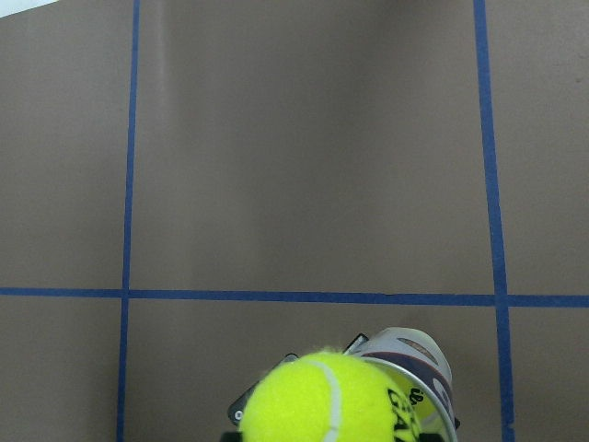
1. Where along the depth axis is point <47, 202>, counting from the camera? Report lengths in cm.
about 55.2cm
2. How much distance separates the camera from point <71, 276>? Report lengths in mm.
about 527mm
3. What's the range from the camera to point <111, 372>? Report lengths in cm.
about 49.2cm
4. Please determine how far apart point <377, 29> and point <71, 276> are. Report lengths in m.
about 0.457m
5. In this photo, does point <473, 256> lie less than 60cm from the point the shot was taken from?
yep
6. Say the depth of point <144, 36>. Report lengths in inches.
about 20.7in
